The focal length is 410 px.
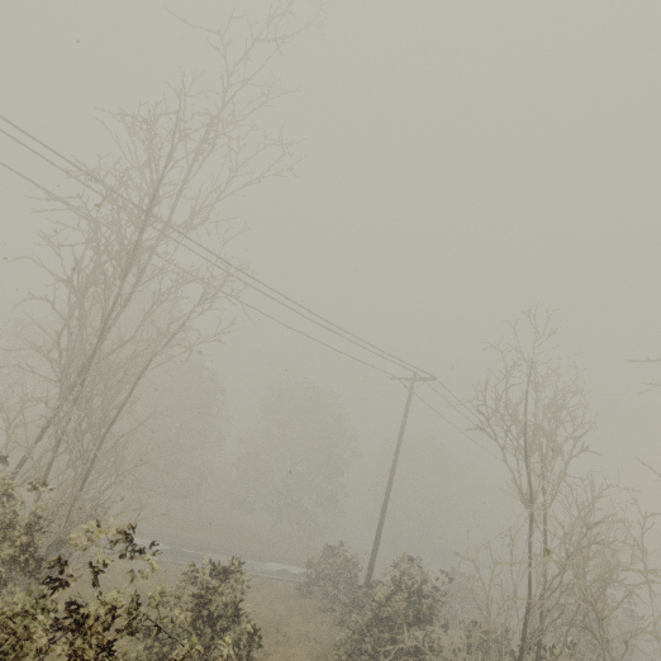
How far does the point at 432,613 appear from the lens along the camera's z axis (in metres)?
13.9

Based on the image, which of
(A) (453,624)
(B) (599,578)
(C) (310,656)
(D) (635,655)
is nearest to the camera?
(B) (599,578)

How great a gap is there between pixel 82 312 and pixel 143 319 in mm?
1738

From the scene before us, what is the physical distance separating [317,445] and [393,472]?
2406cm

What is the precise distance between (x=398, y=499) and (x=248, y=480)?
72.2ft

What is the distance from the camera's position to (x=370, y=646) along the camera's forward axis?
1316cm

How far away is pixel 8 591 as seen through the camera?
25.9 feet

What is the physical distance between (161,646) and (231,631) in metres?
1.47

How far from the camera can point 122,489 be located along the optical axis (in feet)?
100.0

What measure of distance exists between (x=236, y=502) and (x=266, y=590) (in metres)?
22.7

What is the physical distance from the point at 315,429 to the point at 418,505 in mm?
16950

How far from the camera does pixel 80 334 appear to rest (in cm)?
1240

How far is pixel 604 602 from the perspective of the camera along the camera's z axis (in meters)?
7.74

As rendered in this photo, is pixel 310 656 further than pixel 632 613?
No

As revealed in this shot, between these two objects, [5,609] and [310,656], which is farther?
[310,656]

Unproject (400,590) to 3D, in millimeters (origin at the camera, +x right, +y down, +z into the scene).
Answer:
(2403, 8964, 14090)

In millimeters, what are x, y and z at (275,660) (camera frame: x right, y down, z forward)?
(-1561, 9405, 11734)

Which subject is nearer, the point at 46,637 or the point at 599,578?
the point at 46,637

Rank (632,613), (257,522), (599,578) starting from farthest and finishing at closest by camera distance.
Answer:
(257,522) > (632,613) > (599,578)

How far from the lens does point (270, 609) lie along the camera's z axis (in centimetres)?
1743
